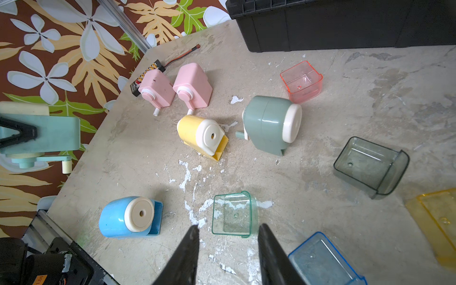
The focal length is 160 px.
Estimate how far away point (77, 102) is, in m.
0.593
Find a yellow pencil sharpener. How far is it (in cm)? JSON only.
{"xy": [201, 134], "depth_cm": 24.5}
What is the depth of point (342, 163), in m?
0.222
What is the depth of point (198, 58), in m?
0.517
